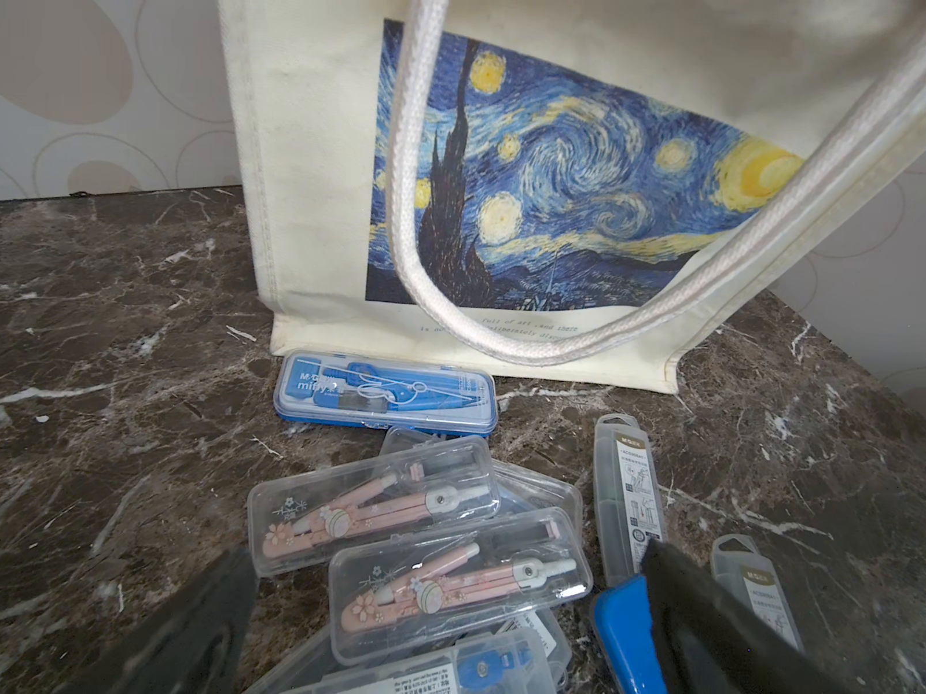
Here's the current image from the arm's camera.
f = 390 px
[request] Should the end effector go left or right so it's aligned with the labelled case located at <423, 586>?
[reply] Pretty sure it's left.
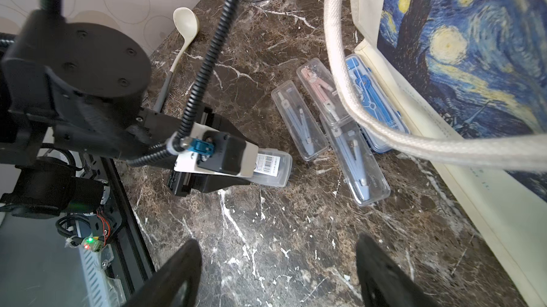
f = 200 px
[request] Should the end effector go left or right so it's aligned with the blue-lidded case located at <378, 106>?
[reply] Pretty sure it's right.
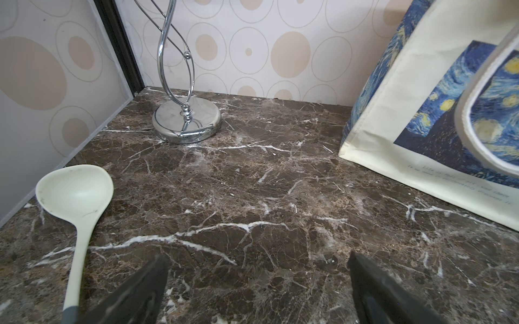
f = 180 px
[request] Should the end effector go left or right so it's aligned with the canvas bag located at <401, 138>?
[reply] Pretty sure it's right.
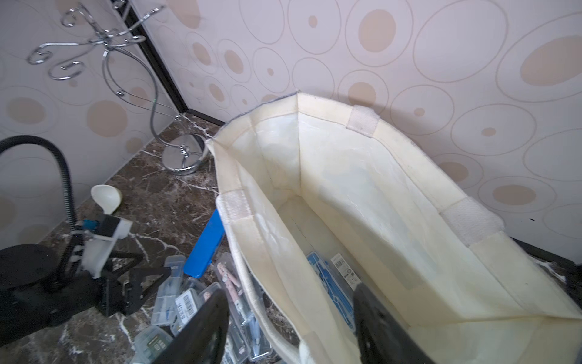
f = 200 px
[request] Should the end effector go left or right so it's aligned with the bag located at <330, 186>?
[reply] Pretty sure it's right.
